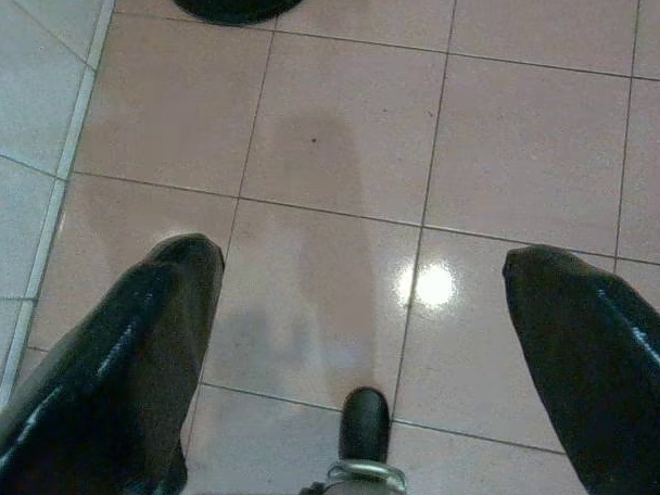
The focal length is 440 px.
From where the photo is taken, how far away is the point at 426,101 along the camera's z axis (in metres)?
0.692

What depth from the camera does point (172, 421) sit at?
0.076 metres

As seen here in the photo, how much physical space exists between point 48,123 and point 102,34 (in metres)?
0.175

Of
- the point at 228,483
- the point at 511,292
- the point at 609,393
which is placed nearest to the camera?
the point at 609,393

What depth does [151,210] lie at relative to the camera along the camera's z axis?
69.6 cm

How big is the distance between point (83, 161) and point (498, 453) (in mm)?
770

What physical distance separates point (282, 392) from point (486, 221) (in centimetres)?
39.8

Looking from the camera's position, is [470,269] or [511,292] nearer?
[511,292]

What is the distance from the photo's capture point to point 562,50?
27.36 inches

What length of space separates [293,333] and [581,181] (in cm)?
49.6

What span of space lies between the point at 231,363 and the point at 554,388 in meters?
0.622

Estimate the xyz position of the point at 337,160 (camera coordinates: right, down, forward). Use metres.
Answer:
(0.011, -0.137, 0.688)

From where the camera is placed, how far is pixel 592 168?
2.193 ft

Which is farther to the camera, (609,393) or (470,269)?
(470,269)

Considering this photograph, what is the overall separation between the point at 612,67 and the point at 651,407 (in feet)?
2.656

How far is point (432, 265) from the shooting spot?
0.659 metres

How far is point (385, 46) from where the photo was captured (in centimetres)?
70.4

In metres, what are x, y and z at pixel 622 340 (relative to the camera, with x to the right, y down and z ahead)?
(0.043, 0.014, 0.064)

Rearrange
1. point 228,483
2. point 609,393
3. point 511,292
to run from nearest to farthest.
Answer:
point 609,393 → point 511,292 → point 228,483

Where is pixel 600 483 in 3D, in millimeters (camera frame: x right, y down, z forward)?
(44, 39, 72)

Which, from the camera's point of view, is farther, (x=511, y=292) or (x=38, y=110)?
(x=38, y=110)

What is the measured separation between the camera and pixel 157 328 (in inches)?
2.65

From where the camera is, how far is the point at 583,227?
0.657 metres
